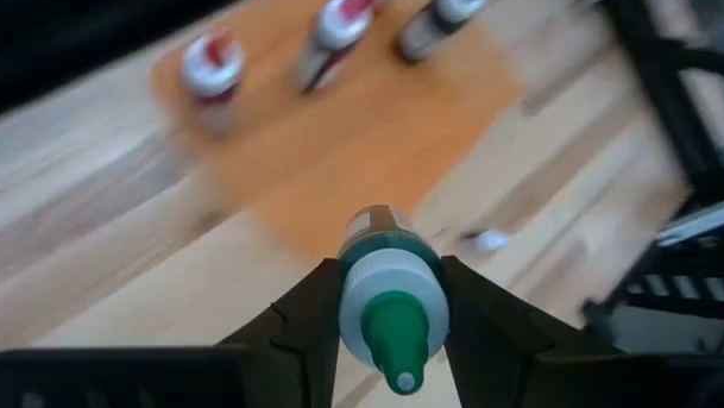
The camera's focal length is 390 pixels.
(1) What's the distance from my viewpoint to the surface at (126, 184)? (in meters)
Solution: 0.277m
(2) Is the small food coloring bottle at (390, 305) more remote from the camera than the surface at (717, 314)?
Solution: no
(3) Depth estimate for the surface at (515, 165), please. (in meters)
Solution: 0.431m
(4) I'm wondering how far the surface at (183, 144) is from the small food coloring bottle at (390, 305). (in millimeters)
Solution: 264mm
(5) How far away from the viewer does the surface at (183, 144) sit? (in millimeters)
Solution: 296mm
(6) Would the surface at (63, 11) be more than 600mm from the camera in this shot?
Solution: no
